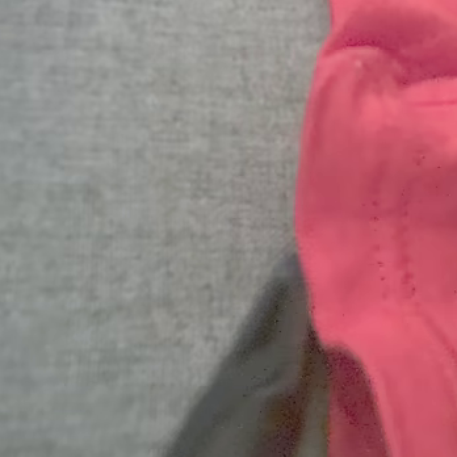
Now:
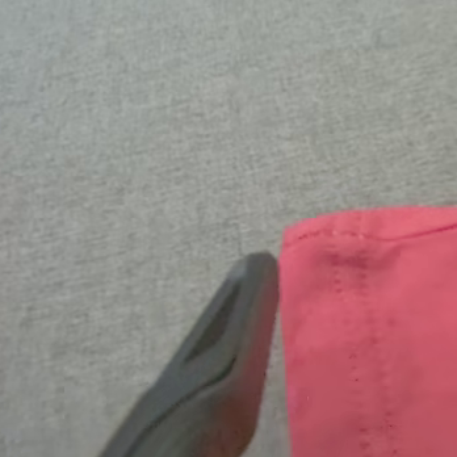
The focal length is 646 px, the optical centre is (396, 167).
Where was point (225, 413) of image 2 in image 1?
on the gripper
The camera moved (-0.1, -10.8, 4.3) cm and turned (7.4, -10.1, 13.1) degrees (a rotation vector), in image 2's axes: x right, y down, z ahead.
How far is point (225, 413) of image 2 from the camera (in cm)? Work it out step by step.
Same point in image 1: it moves with the camera, so can't triangulate
Depth by eye ≈ 7.7 cm
